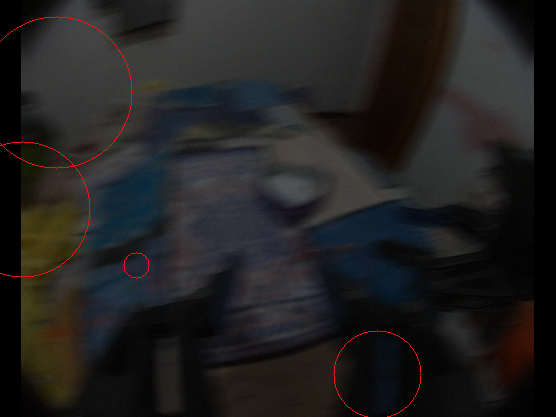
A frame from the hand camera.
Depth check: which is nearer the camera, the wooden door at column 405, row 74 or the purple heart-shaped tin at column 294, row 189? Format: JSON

{"estimate": "purple heart-shaped tin"}

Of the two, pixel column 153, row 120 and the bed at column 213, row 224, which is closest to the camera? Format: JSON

{"estimate": "bed at column 213, row 224"}

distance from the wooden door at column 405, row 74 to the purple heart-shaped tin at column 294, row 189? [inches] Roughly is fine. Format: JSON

{"estimate_in": 76}

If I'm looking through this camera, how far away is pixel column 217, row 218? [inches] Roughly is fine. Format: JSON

{"estimate_in": 10}

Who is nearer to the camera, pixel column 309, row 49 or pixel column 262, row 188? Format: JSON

{"estimate": "pixel column 262, row 188"}

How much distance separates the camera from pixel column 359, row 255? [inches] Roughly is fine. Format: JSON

{"estimate_in": 9}

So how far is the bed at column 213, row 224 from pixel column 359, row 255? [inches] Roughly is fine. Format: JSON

{"estimate_in": 7}

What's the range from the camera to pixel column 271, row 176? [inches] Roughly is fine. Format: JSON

{"estimate_in": 12}

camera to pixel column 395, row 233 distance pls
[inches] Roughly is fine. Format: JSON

{"estimate_in": 10}

